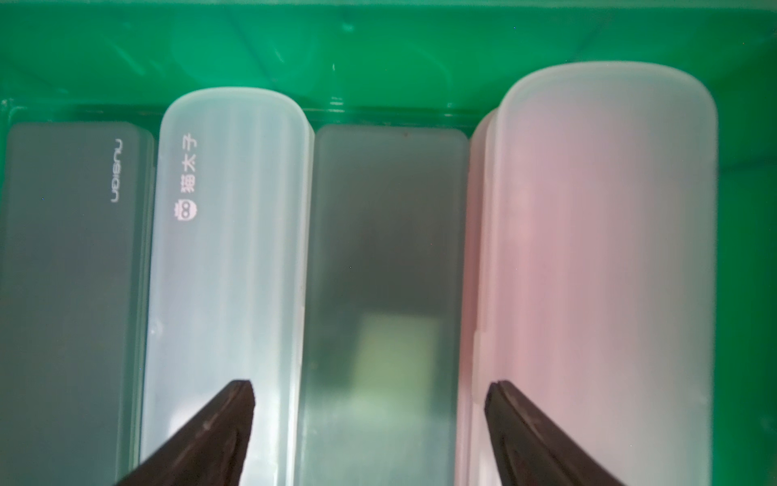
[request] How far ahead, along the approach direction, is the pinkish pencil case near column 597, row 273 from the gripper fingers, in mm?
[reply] 26
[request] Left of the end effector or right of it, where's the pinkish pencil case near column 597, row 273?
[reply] right
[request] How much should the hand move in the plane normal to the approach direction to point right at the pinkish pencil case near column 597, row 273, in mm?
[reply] 82 right and 32 up
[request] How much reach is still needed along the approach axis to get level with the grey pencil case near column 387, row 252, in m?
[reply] 0.04
